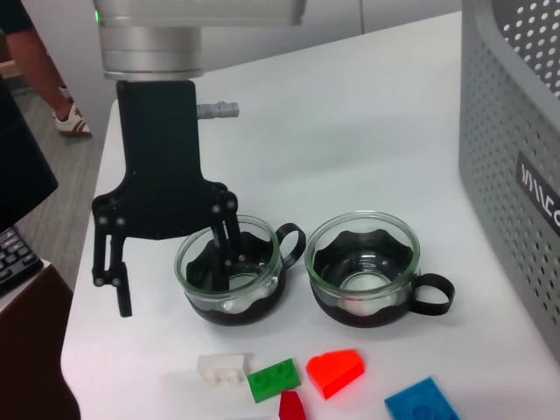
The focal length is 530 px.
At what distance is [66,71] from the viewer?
692 mm

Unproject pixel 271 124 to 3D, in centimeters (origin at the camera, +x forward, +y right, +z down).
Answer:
(54.9, -1.4, -9.2)

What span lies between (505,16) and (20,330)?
0.686 metres

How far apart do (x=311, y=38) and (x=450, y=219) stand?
1.175ft

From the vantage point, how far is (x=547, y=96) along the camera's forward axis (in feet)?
0.812

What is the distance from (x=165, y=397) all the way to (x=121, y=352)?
55mm

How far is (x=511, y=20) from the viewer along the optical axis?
1.280ft

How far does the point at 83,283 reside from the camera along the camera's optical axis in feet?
1.437

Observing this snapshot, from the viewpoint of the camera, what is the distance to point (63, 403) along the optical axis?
0.824 meters

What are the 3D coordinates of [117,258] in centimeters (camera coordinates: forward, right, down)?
(31.7, -10.0, 2.7)

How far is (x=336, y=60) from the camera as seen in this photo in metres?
0.615

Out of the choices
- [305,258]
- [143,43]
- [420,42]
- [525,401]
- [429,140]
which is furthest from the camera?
[420,42]

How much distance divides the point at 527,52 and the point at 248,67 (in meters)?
0.331

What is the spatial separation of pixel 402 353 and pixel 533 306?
3.28 inches

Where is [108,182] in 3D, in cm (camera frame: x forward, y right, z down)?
(53.2, -17.7, -3.1)

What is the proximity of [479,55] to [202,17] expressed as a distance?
0.544 ft

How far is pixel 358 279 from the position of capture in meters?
0.381

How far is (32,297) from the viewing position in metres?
0.729

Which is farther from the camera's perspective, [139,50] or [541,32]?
[541,32]

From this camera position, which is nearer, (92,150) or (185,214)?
(185,214)

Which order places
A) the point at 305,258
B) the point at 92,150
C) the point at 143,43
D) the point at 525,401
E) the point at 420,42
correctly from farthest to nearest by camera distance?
the point at 92,150
the point at 420,42
the point at 305,258
the point at 525,401
the point at 143,43

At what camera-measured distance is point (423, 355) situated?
33.5cm

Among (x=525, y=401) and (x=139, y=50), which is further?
(x=525, y=401)
